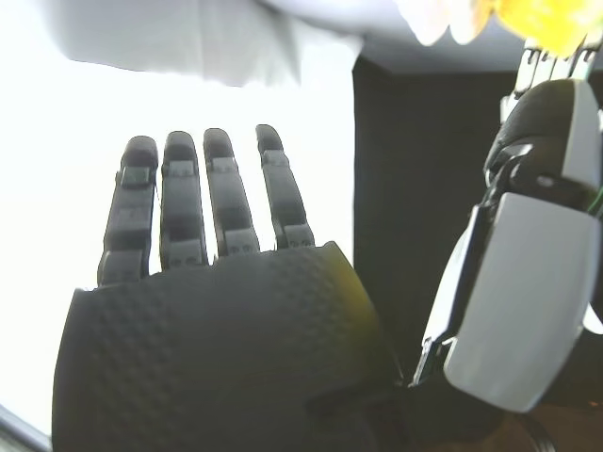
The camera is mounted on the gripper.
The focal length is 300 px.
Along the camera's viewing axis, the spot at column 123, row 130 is 35.8 centimeters out.
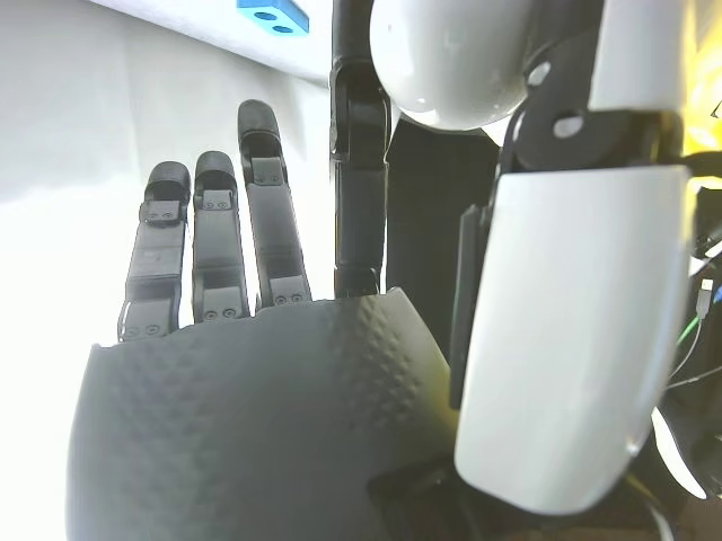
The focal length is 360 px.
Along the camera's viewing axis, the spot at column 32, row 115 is 23.2 centimeters out.
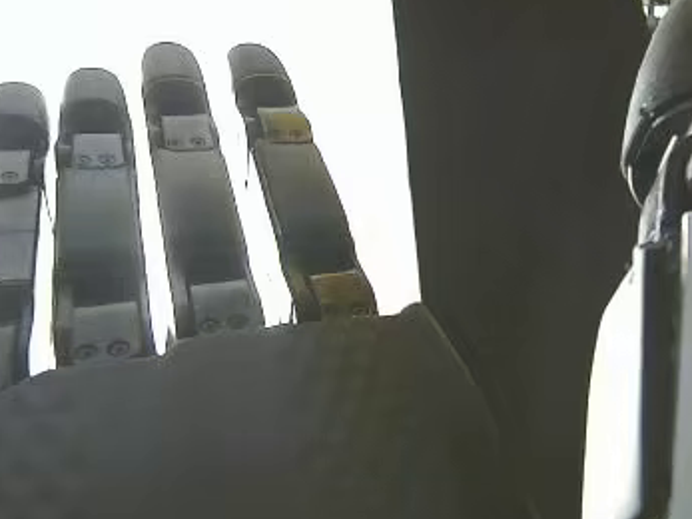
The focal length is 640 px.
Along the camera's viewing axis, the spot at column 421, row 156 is 69.1 centimeters out.
